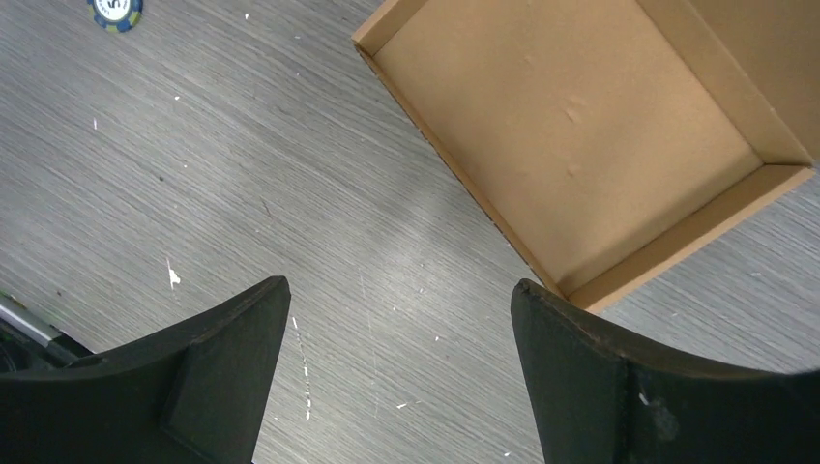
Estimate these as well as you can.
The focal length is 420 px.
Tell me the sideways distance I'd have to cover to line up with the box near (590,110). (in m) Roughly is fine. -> 0.11 m to the right
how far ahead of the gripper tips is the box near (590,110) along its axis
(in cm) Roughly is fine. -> about 12 cm
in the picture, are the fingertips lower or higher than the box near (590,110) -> lower
